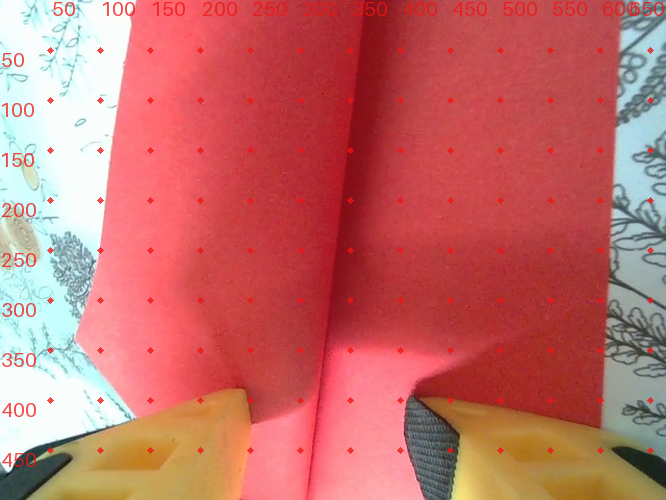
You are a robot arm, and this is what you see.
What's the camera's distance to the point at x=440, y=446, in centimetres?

7.4 centimetres

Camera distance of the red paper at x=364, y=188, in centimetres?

6.9 centimetres

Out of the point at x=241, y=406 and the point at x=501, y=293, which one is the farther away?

the point at x=241, y=406

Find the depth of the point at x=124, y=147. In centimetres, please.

7.7 centimetres

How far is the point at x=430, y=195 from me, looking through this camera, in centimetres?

6.3 centimetres

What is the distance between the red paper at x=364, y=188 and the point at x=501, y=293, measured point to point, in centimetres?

2.8 centimetres

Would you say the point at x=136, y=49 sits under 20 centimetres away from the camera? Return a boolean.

true

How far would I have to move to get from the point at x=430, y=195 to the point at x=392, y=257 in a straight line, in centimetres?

1.3 centimetres

